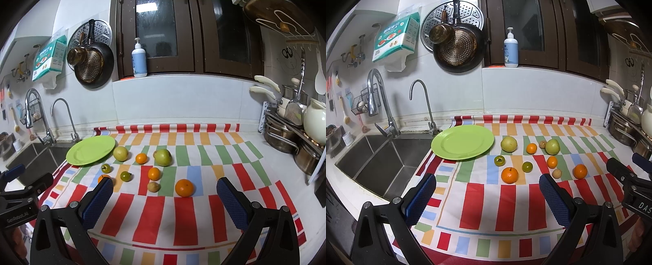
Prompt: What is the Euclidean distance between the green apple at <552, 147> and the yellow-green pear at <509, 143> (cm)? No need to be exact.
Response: 13 centimeters

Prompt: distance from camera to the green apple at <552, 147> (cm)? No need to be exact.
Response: 34 centimeters

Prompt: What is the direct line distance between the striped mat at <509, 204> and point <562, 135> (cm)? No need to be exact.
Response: 37 centimeters

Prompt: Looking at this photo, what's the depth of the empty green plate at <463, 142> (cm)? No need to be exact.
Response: 44 centimeters

